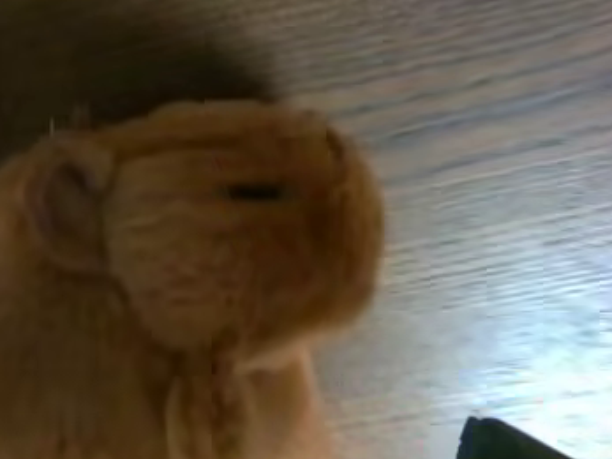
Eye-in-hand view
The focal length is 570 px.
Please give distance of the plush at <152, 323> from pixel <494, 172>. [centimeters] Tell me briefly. The estimated distance from pixel <494, 172> to the plush at <152, 323> is 10.3 cm.
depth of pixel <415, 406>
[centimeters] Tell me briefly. Pixel <415, 406> appears at a camera distance of 17.8 cm.
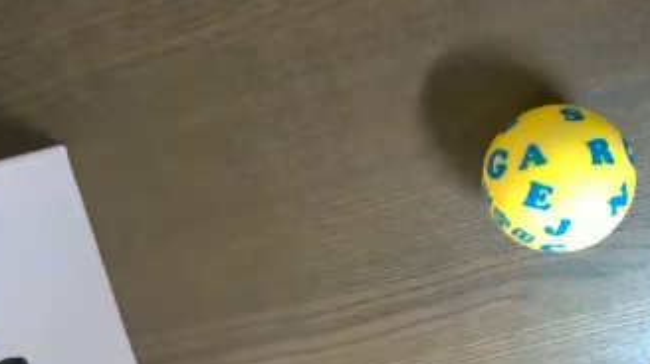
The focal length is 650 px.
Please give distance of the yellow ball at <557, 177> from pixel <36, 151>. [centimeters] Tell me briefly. The estimated distance from pixel <36, 151> to the yellow ball at <557, 177> is 24.6 cm.
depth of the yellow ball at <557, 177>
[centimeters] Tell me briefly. The yellow ball at <557, 177> appears at a camera distance of 25.9 cm.
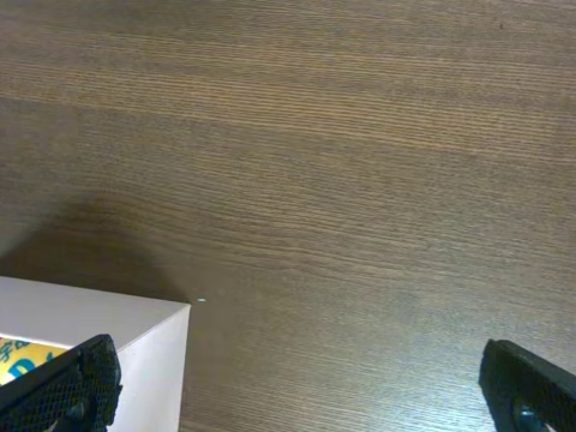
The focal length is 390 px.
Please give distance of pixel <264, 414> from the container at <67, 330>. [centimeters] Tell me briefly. The estimated distance from the container at <67, 330> to pixel <264, 414> is 15.7 cm.
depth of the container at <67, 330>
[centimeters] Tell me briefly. The container at <67, 330> appears at a camera distance of 23.2 cm.
